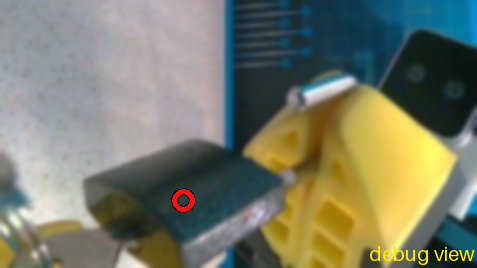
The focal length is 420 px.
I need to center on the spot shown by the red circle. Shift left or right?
left
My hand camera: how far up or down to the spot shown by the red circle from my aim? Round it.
up 0.02 m
